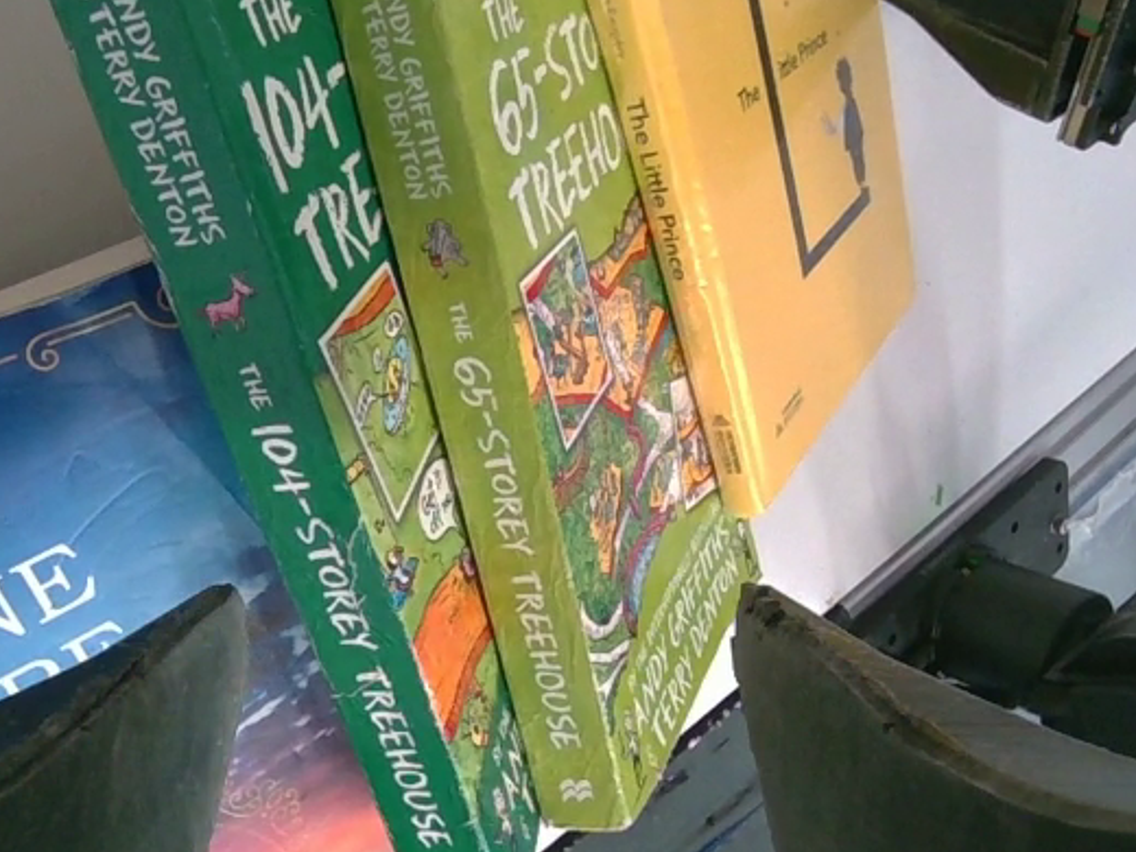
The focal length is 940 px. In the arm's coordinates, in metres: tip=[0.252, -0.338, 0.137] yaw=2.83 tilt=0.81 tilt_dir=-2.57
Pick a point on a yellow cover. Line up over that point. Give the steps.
Yellow cover: pixel (767, 169)
Where the gripper would land: (405, 553)
Error right in the picture ≈ 0.152 m
Error up in the picture ≈ 0.072 m
Picture right, in the arm's axes = (cos(yaw), sin(yaw)) = (cos(2.83), sin(2.83)) = (-0.952, 0.307)
Picture up, in the arm's axes = (-sin(yaw), cos(yaw)) = (-0.307, -0.952)
Move = error right × picture right + error up × picture up = 0.152 × (-0.952, 0.307) + 0.072 × (-0.307, -0.952) = (-0.167, -0.022) m
New position = tip + move = (0.252, -0.338) + (-0.167, -0.022) = (0.085, -0.360) m
Distance to move = √((-0.167)² + (-0.022)²) = 0.168 m
Lined up to begin with (within 0.02 m)? 0.168 ≥ 0.02, so no
